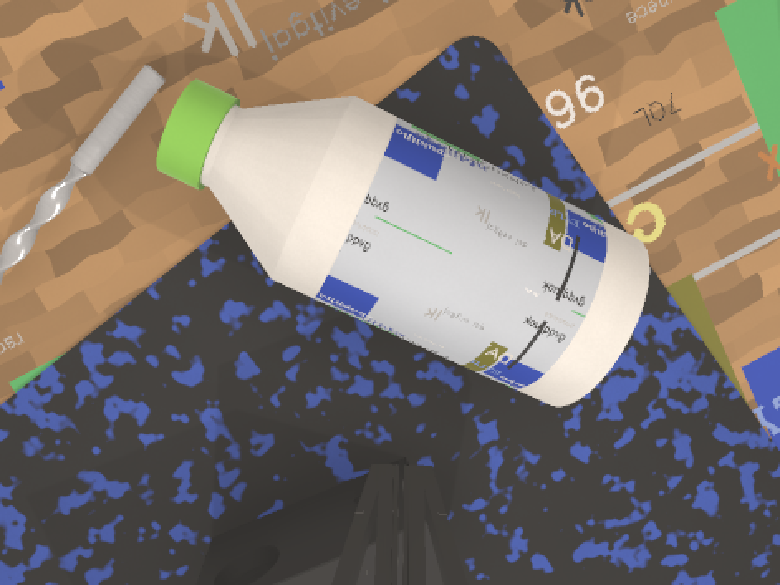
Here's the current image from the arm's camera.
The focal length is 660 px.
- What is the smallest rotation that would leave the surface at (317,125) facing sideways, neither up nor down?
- About 43°.
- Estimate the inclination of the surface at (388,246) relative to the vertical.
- About 79°.
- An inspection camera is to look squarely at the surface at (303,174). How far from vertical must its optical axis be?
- About 32°.
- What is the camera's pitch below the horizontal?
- About 81°.
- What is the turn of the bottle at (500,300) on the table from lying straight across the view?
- About 25°.
